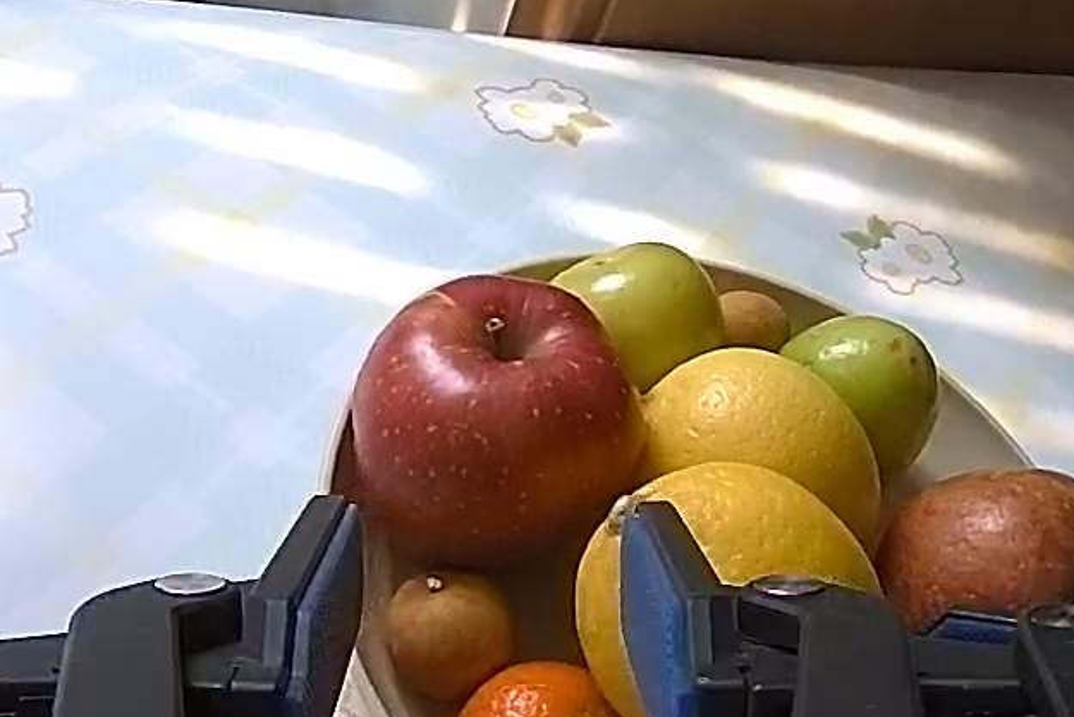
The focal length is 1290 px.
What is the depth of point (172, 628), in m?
0.097
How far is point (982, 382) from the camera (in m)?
0.388
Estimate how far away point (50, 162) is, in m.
0.355
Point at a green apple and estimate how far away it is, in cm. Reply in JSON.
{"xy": [866, 361], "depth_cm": 30.4}
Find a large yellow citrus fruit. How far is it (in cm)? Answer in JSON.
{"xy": [762, 523], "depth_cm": 21.3}
